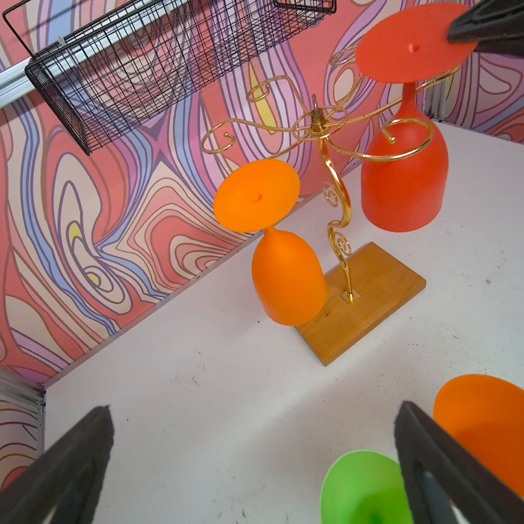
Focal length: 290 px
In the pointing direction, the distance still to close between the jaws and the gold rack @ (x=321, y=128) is two hundred sixty-five millimetres.
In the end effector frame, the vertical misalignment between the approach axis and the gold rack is sixty-three millimetres up.
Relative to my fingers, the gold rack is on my right.
